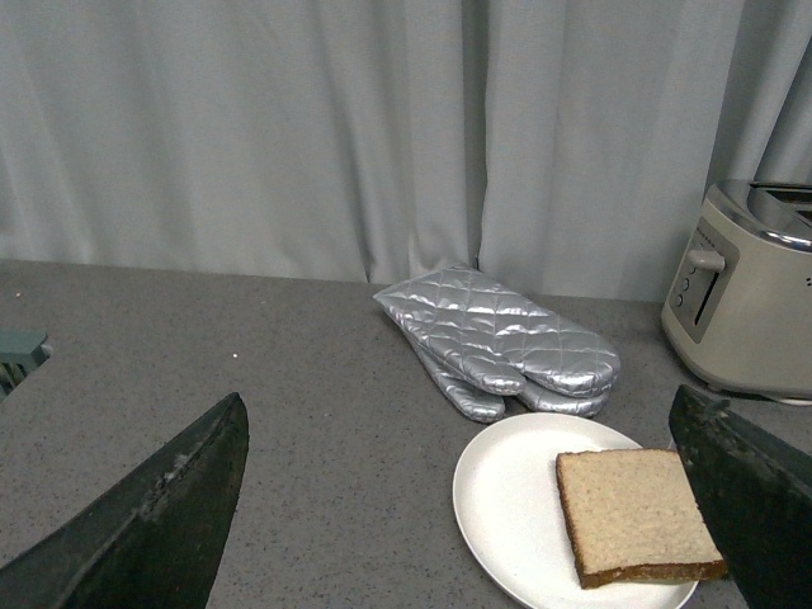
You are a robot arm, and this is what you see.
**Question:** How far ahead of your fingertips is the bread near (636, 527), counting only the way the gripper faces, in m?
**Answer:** Roughly 0.167 m.

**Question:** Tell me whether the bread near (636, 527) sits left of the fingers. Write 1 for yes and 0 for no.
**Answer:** 0

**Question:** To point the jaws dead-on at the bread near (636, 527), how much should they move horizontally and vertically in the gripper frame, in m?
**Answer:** Right by 0.164 m, down by 0.262 m.

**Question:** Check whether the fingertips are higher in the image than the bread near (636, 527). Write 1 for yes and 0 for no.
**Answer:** 1.

